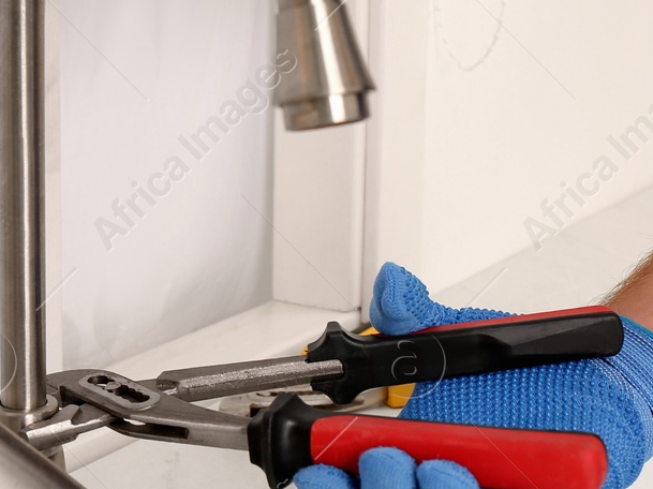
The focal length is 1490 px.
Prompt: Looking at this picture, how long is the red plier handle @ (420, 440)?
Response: 14.1 cm.

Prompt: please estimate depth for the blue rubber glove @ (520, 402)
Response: 64.2 cm.

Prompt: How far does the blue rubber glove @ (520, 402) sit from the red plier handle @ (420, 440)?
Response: 7.3 cm.

